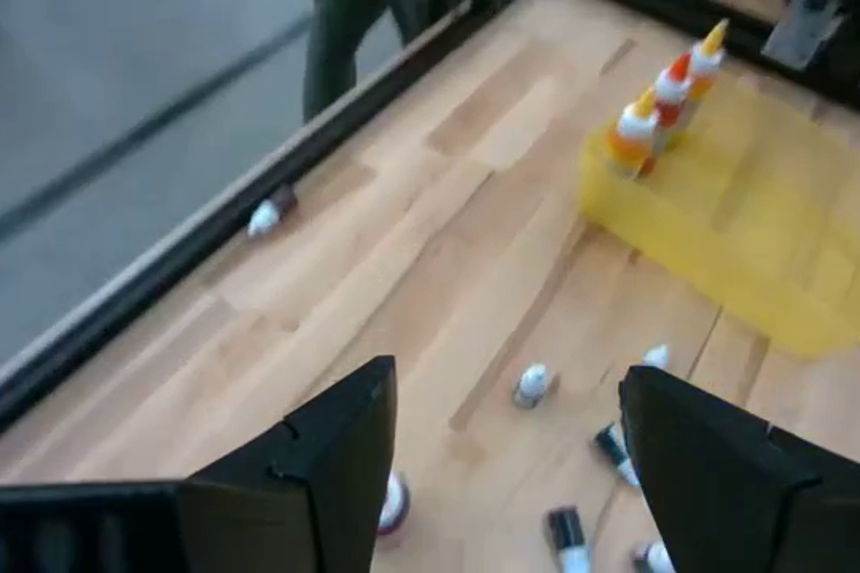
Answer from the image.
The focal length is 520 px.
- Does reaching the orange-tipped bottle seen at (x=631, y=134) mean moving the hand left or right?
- To reach the orange-tipped bottle seen at (x=631, y=134), the hand has to go right.
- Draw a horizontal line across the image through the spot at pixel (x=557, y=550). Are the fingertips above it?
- Yes.
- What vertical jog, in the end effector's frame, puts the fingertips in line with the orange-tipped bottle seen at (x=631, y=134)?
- For the arm to point straight at the orange-tipped bottle seen at (x=631, y=134), its up/down shift in the gripper's frame is 3.4cm up.
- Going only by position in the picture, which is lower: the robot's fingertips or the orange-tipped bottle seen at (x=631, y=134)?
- In the picture, the robot's fingertips appear lower than the orange-tipped bottle seen at (x=631, y=134).
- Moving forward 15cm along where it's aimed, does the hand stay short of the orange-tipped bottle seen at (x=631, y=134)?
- Yes
